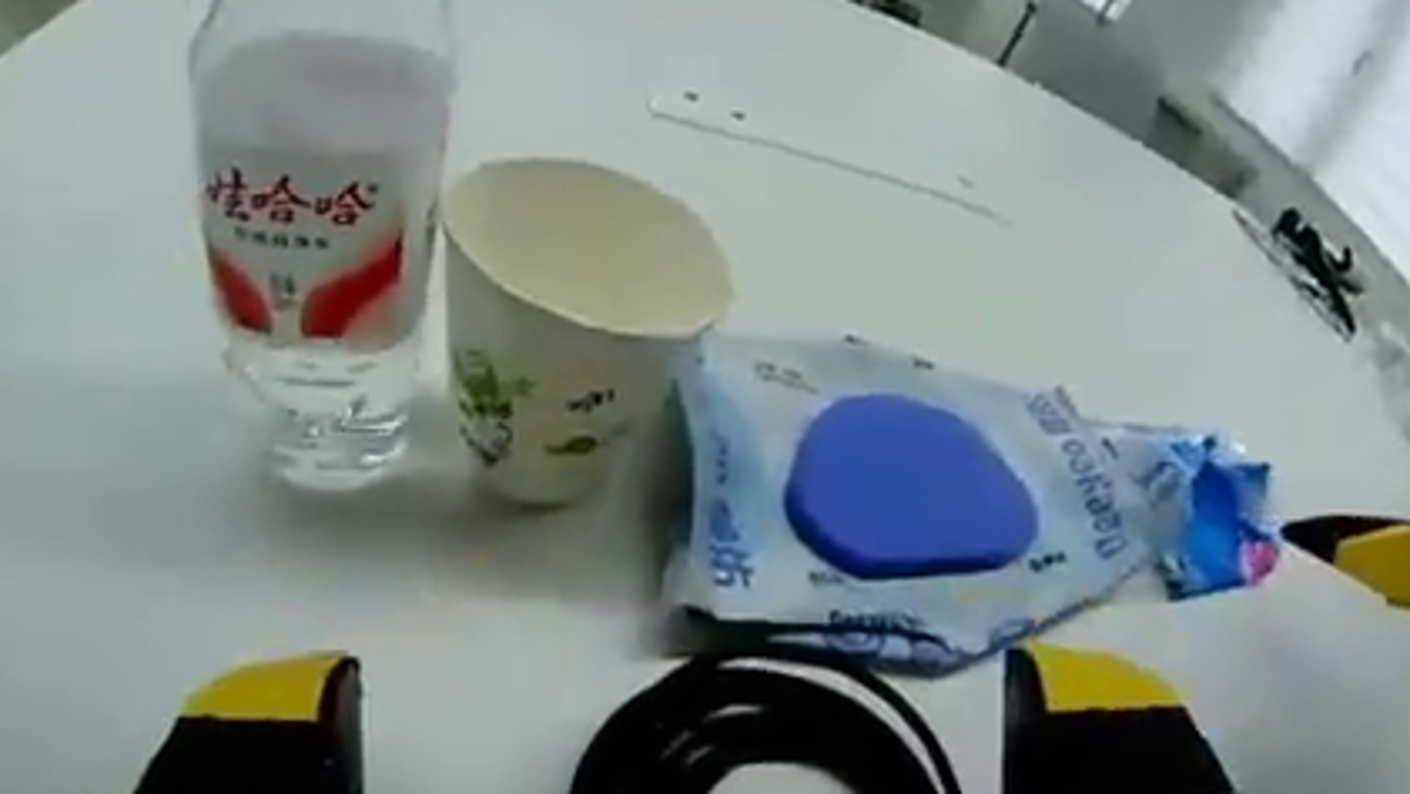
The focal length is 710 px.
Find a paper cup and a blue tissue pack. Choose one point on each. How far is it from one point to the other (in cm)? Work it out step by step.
Paper cup: at (581, 273), depth ≈ 18.3 cm
Blue tissue pack: at (909, 514), depth ≈ 23.4 cm
Difference in the image plane ≈ 13.1 cm
Depth difference = 23.4 - 18.3 = 5.1 cm
Straight-line distance = √(difference in the image plane² + depth difference²) = √(13.1² + 5.1²) = 14.1 cm
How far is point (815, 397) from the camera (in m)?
0.261
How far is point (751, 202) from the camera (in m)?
0.385
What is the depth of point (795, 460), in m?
0.239
